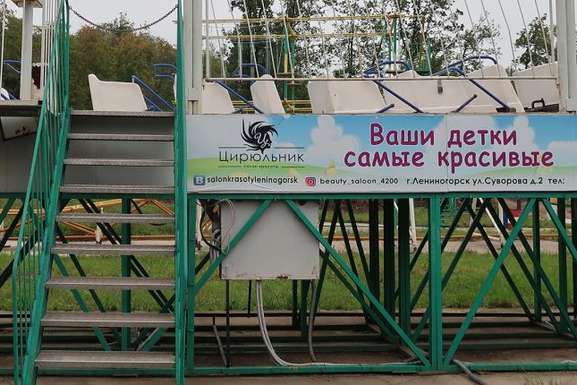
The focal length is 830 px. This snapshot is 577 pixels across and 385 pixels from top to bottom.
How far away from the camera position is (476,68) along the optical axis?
1018cm

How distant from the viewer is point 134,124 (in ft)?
26.1

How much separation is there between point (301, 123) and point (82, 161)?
7.58 feet

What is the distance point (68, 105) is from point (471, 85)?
14.8 ft

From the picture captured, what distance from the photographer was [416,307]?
14.4m

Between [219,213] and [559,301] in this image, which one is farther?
[559,301]

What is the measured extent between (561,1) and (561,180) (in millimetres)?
1837

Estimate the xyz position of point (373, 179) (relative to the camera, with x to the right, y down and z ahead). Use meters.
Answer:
(0.82, -0.14, 8.35)

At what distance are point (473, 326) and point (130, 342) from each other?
4753 mm

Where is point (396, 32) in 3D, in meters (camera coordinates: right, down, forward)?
(1.29, -1.93, 10.04)

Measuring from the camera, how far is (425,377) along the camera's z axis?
8.57 metres

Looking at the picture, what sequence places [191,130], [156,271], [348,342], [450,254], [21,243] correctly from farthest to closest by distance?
[450,254] → [156,271] → [348,342] → [191,130] → [21,243]

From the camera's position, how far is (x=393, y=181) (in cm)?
839

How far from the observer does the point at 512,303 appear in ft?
44.6

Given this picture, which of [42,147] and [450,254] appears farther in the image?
[450,254]

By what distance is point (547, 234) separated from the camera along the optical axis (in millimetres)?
24600

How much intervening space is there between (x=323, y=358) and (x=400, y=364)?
3.30 ft

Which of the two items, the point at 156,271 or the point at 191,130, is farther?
the point at 156,271

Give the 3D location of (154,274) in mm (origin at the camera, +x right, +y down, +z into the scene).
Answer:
(-2532, 1535, 15511)

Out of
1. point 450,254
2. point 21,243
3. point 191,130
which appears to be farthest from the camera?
point 450,254

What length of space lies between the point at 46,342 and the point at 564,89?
6.32m

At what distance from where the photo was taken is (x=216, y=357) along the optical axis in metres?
9.22

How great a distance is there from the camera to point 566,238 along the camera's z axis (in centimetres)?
879
